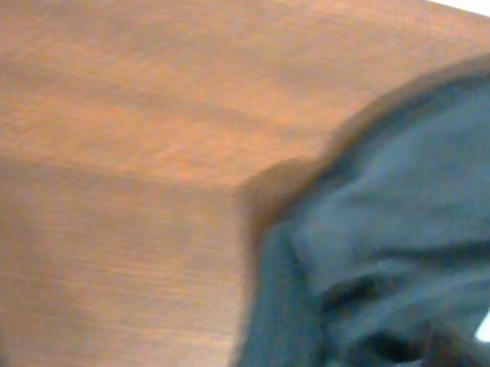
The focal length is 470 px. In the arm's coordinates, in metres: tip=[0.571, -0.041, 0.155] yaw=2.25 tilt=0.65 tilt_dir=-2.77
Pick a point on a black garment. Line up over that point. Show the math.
Black garment: pixel (489, 202)
Going straight down, the gripper lands at: (144, 289)
Gap right in the image ≈ 0.216 m
Gap up in the image ≈ 0.053 m
Image right, in the arm's axes = (cos(yaw), sin(yaw)) = (cos(2.25), sin(2.25)) = (-0.628, 0.778)
Image up, in the arm's axes = (-sin(yaw), cos(yaw)) = (-0.778, -0.628)
Move = gap right * image right + gap up * image up = 0.216 * (-0.628, 0.778) + 0.053 * (-0.778, -0.628) = (-0.177, 0.135) m
New position = tip + move = (0.571, -0.041) + (-0.177, 0.135) = (0.394, 0.094) m
Distance to move = sqrt((-0.177)^2 + 0.135^2) = 0.223 m
Lined up before the move (within 0.02 m)? 0.223 >= 0.02, so no
